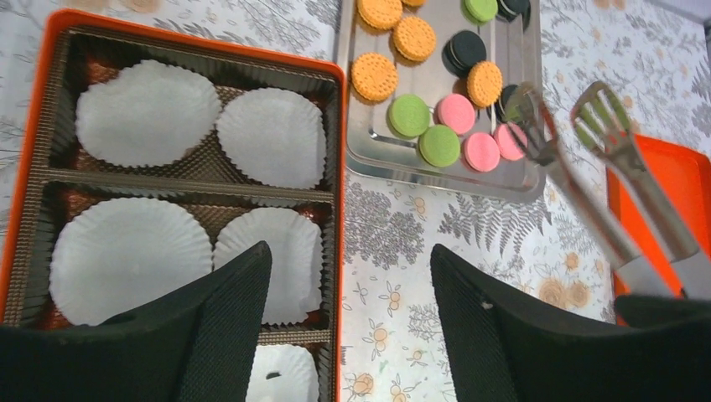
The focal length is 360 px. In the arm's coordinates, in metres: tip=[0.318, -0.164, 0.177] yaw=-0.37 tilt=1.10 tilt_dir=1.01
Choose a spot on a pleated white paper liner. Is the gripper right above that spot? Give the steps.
Pleated white paper liner: pixel (147, 113)
Where the gripper would land: (284, 262)
Offset right in the picture ≈ -0.113 m
Offset up in the picture ≈ 0.113 m
Picture right, in the arm's axes = (cos(yaw), sin(yaw)) = (cos(-0.37), sin(-0.37)) = (0.932, -0.362)
Picture up, in the arm's axes = (-sin(yaw), cos(yaw)) = (0.362, 0.932)
Move = offset right × picture right + offset up × picture up = -0.113 × (0.932, -0.362) + 0.113 × (0.362, 0.932) = (-0.064, 0.146) m
Target = tip + move = (0.318, -0.164) + (-0.064, 0.146) = (0.254, -0.018) m
Length of the move = √((-0.064)² + 0.146²) = 0.159 m
Lined up (within 0.02 m)? 0.159 ≥ 0.02, so no
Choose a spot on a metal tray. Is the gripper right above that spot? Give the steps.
Metal tray: pixel (383, 157)
Where the gripper would land: (284, 262)
Offset right in the picture ≈ 0.093 m
Offset up in the picture ≈ 0.105 m
Picture right, in the arm's axes = (cos(yaw), sin(yaw)) = (cos(-0.37), sin(-0.37)) = (0.932, -0.362)
Picture up, in the arm's axes = (-sin(yaw), cos(yaw)) = (0.362, 0.932)
Move = offset right × picture right + offset up × picture up = 0.093 × (0.932, -0.362) + 0.105 × (0.362, 0.932) = (0.125, 0.064) m
Target = tip + move = (0.318, -0.164) + (0.125, 0.064) = (0.443, -0.100) m
Length of the move = √(0.125² + 0.064²) = 0.140 m
Lined up (within 0.02 m)? 0.140 ≥ 0.02, so no
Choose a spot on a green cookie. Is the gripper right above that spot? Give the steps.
Green cookie: pixel (408, 112)
Where the gripper would land: (284, 262)
Offset right in the picture ≈ 0.116 m
Offset up in the picture ≈ 0.151 m
Picture right, in the arm's axes = (cos(yaw), sin(yaw)) = (cos(-0.37), sin(-0.37)) = (0.932, -0.362)
Picture up, in the arm's axes = (-sin(yaw), cos(yaw)) = (0.362, 0.932)
Move = offset right × picture right + offset up × picture up = 0.116 × (0.932, -0.362) + 0.151 × (0.362, 0.932) = (0.163, 0.099) m
Target = tip + move = (0.318, -0.164) + (0.163, 0.099) = (0.481, -0.065) m
Length of the move = √(0.163² + 0.099²) = 0.191 m
Lined up (within 0.02 m)? 0.191 ≥ 0.02, so no
